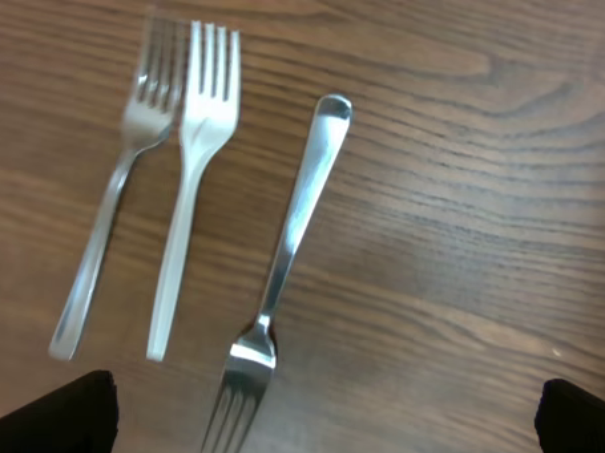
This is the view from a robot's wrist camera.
> In standard image coordinates, where y grows downward, which of the metal fork seen at (250, 364) or the white fork seen at (212, 110) has the smaller y value?
the white fork
> A caption banner slides in from one edge of the photo. From which edge, bottom or top, must it come to cover the white fork seen at (212, 110) before the metal fork seen at (250, 364)?
top
> Relative to the gripper, which way, left or right in the camera view, is the metal fork seen at (250, 364)'s sideways misalignment?
left
